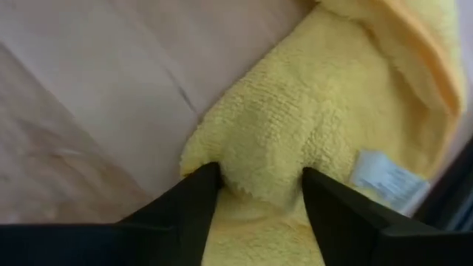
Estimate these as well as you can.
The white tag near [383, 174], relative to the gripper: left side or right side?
Right, that's it.
